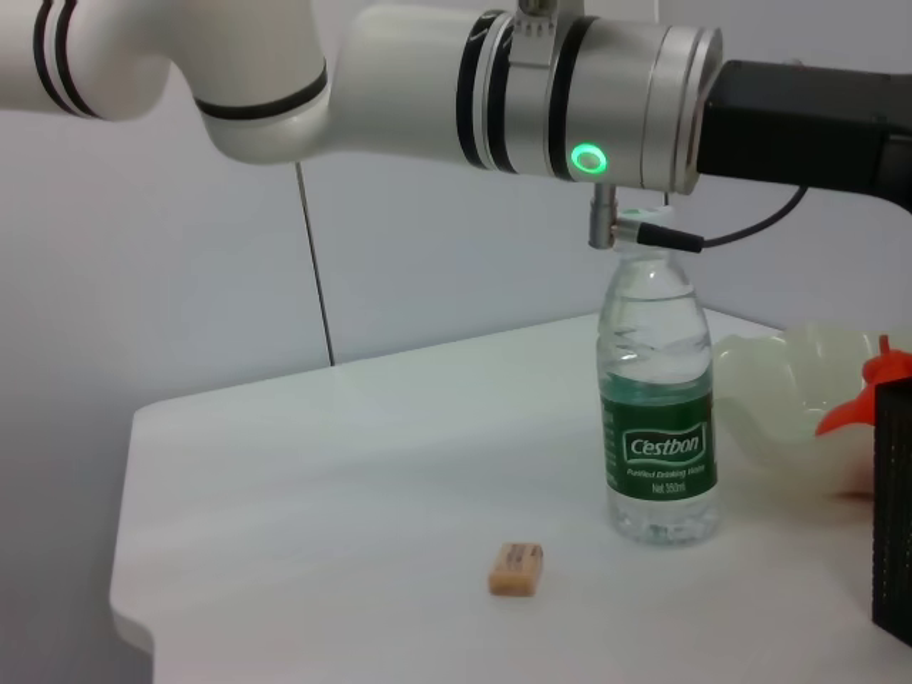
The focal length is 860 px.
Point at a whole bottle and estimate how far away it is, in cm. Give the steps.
Location: (656, 406)
Endpoints: (649, 252), (662, 543)
Apparent span = √((662 − 649)² + (543 − 252)²) = 291 px
Physical span ≈ 15.5 cm
Depth = focal length × physical span ÷ apparent span = 860 × 15.5 ÷ 291 = 45.8 cm
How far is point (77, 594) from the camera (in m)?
0.876
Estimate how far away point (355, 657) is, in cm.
40.1
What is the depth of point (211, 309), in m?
0.855
